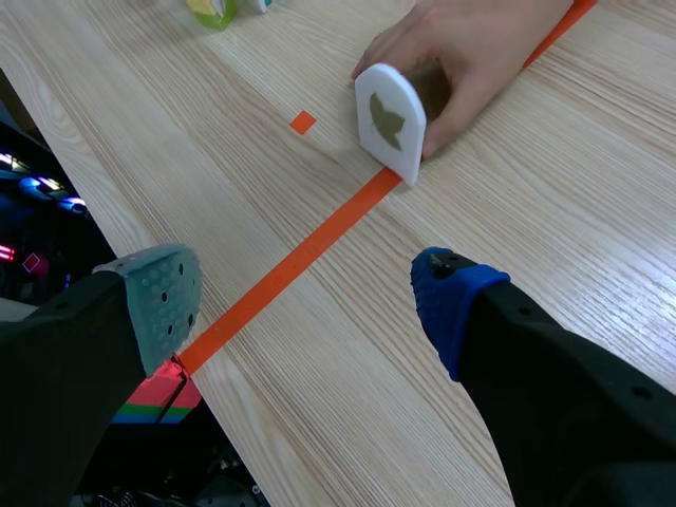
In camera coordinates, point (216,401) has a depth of 0.31m.
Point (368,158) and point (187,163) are 0.18m apart.
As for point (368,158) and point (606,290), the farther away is point (368,158).
